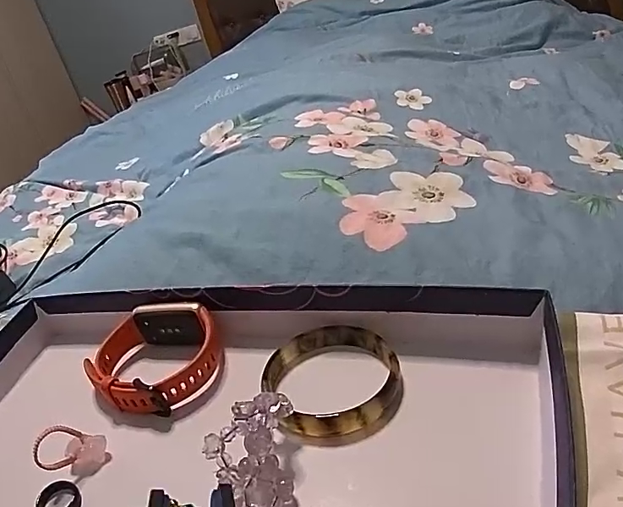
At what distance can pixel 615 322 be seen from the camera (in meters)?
0.219

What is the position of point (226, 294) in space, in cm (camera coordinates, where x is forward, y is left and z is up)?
(26.1, 4.3, -2.1)

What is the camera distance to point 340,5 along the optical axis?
1.760 meters

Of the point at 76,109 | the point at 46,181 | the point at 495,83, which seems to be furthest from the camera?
the point at 76,109

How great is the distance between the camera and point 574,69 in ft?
3.239

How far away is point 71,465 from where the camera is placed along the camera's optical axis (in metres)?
0.207

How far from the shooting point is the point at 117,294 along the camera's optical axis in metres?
0.282

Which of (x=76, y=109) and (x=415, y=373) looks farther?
(x=76, y=109)

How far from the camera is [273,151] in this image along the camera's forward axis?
2.057 ft

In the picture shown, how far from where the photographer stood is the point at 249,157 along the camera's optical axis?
24.94 inches

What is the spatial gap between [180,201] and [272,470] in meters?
0.452

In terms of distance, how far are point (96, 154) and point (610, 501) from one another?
3.883ft

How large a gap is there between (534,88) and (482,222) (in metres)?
0.598

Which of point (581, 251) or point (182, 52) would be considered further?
point (182, 52)

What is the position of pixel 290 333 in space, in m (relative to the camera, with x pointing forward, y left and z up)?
(0.254, 0.010, -0.039)

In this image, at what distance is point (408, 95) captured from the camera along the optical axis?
2.722 feet

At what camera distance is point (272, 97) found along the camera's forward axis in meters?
0.880

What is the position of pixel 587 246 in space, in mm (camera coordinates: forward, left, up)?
(412, -244, 20)

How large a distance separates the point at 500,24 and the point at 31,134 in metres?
2.240

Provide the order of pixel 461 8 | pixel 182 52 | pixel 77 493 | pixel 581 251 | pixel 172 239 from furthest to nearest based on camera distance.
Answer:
1. pixel 182 52
2. pixel 461 8
3. pixel 172 239
4. pixel 581 251
5. pixel 77 493

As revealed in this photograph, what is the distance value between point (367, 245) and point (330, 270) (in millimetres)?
40

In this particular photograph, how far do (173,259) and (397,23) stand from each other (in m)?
1.389

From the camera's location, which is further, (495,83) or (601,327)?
(495,83)
